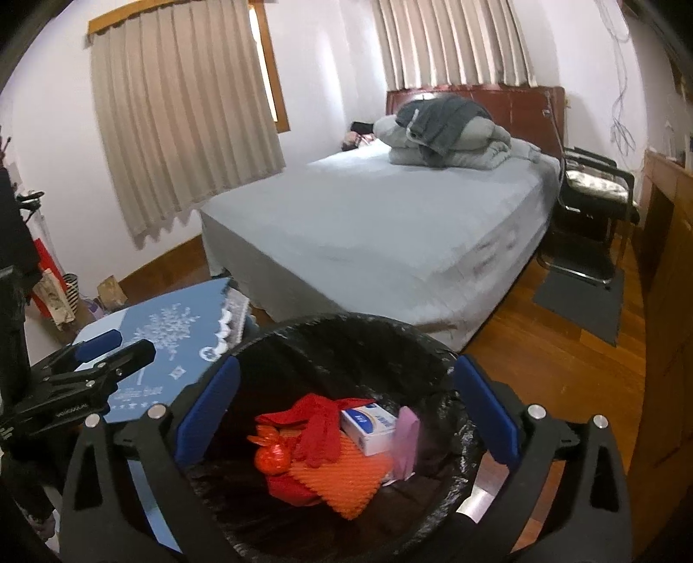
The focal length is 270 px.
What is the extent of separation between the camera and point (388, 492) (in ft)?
0.77

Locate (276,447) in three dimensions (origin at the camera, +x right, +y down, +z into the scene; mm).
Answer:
(-98, 222, 304)

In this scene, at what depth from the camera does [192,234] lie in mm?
2035

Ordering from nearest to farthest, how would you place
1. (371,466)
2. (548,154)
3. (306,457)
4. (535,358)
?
(371,466) < (306,457) < (535,358) < (548,154)

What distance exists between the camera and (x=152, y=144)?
1444mm

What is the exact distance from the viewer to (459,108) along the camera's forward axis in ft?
3.41

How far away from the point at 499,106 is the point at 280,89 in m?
1.97

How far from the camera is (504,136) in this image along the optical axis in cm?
117.2

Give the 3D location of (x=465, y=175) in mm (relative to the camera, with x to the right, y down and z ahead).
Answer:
(533, -495, 1049)

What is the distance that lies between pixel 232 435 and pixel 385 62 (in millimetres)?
2972

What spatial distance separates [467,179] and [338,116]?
7.181 ft

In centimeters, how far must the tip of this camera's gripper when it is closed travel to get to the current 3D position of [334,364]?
25.5

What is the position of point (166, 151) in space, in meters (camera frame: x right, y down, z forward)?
(-1.446, -1.061, 1.545)

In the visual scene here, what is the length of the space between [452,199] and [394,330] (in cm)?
67.3

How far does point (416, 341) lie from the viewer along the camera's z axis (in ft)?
0.97

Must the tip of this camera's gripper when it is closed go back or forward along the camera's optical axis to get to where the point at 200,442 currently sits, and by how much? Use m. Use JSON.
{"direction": "back", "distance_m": 0.057}

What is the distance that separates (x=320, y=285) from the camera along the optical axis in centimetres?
59.0

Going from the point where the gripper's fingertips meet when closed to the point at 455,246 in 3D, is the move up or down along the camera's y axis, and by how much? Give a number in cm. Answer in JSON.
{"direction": "up", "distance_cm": 12.7}

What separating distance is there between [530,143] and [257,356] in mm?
2096

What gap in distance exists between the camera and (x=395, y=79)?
2.00 metres

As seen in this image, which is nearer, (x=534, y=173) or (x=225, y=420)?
(x=225, y=420)

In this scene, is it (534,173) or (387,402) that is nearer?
(387,402)

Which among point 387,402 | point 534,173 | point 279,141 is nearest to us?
point 387,402

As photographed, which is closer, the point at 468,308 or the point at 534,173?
the point at 468,308

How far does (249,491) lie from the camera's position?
0.25 m

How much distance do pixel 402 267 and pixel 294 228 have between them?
0.43 m

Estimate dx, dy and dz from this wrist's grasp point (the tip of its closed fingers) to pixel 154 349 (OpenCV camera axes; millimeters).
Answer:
(-142, 10, 22)
